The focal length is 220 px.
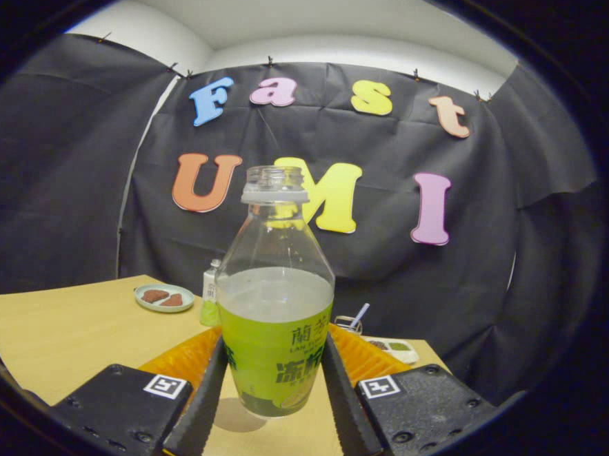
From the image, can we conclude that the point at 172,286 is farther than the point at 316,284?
Yes

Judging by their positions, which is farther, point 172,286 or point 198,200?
point 198,200

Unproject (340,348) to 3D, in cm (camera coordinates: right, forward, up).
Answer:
(2.3, 10.9, -7.9)

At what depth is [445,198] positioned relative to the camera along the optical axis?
0.70 m

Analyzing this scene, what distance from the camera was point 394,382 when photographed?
0.210ft

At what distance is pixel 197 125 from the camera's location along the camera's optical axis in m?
0.91

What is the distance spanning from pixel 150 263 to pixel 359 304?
3.113 ft

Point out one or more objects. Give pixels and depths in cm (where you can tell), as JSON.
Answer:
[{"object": "orange ribbed tray", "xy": [181, 359], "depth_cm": 8.1}, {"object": "small glass", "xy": [347, 323]}, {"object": "wooden table", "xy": [57, 335]}, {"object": "plate", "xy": [164, 298], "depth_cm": 61.1}, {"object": "small green bottle", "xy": [209, 297], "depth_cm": 54.4}]

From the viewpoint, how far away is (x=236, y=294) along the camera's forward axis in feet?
0.31

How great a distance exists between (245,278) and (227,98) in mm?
1209

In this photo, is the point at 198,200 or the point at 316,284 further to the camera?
the point at 198,200

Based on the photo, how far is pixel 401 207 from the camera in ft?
2.42

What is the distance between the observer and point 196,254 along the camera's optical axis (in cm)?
82.8

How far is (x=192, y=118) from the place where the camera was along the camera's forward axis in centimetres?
93.2

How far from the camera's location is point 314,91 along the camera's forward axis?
856 mm

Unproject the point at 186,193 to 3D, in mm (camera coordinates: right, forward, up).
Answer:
(-510, 865, 178)

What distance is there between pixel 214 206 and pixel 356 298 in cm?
68.1

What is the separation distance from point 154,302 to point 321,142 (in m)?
0.91
